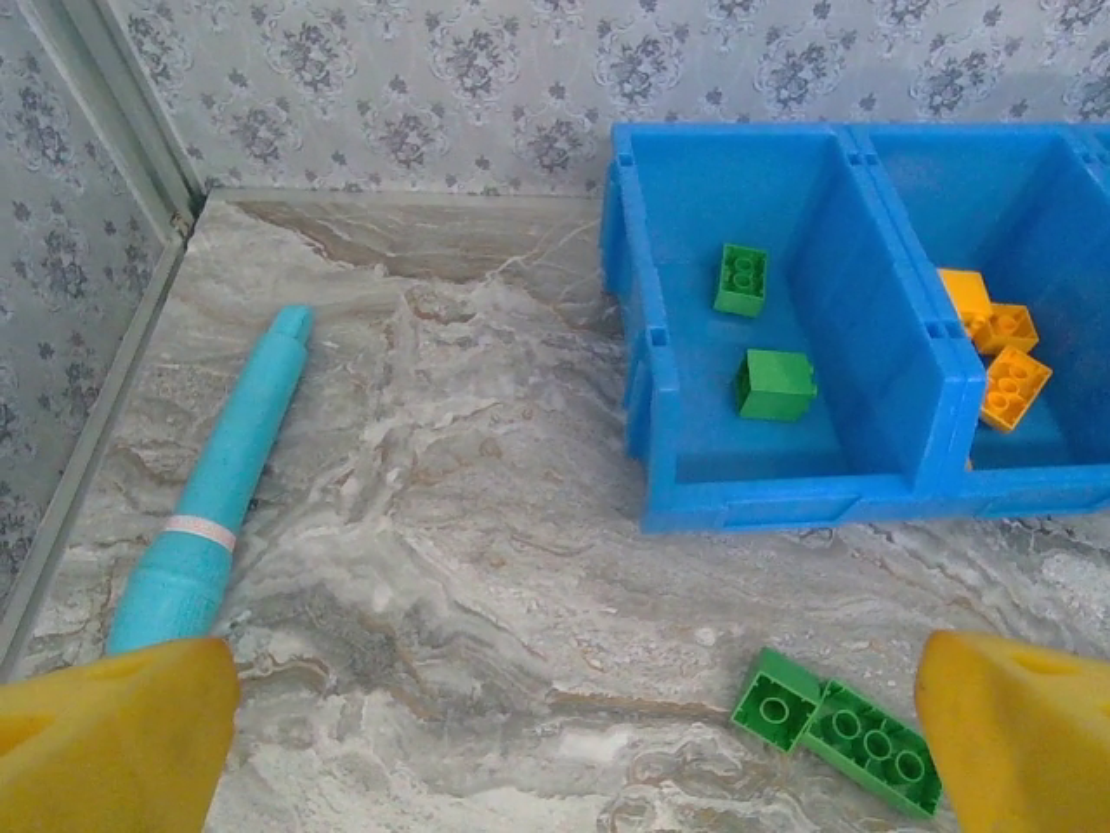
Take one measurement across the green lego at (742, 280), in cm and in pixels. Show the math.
Real size ≈ 3.3 cm
Edge pixels: (718, 276), (764, 285)
Apparent size = √((764 − 718)² + (285 − 276)²) = 47 px
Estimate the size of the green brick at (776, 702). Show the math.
Real size ≈ 3.9 cm
Edge pixels: (758, 734), (797, 665)
Apparent size = √((797 − 758)² + (734 − 665)²) = 79 px
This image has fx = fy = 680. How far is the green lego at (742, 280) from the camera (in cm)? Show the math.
Depth = focal length × real size ÷ apparent size = 680 × 3.3 ÷ 47 = 47.7 cm
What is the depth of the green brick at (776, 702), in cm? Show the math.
Depth = focal length × real size ÷ apparent size = 680 × 3.9 ÷ 79 = 33.6 cm
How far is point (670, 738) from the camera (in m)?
0.339
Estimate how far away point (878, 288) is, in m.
0.386
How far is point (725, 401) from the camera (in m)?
0.446
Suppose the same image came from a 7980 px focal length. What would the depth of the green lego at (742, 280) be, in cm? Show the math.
Depth = focal length × real size ÷ apparent size = 7980 × 3.3 ÷ 47 = 560.3 cm
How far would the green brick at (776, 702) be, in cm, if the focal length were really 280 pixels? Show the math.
Depth = focal length × real size ÷ apparent size = 280 × 3.9 ÷ 79 = 13.8 cm
